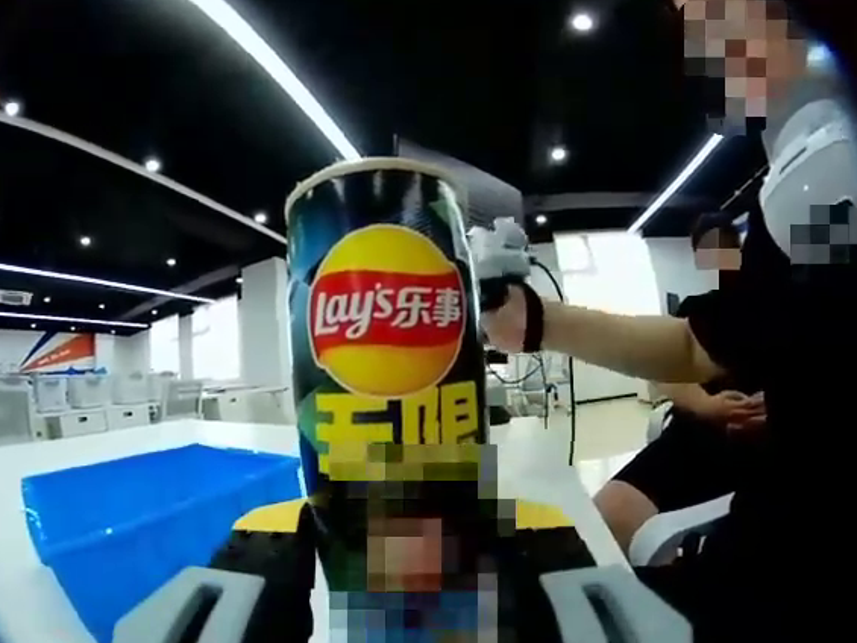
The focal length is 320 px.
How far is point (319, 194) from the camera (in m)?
0.085
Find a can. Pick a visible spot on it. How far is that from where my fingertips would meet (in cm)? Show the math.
Where the fingertips would meet: at (396, 472), depth: about 12.4 cm
Can: at (387, 351), depth: about 8.1 cm
Ahead = object depth - fingertip depth = 8.1 - 12.4 = -4.3 cm
Right of the fingertips: about -0.1 cm
Down from the fingertips: about -5.0 cm
Total distance = sqrt(ahead^2 + right^2 + down^2) = sqrt((-4.3)^2 + (-0.1)^2 + (-5.0)^2) = 6.6 cm
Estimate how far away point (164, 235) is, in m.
3.077
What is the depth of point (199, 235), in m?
3.372
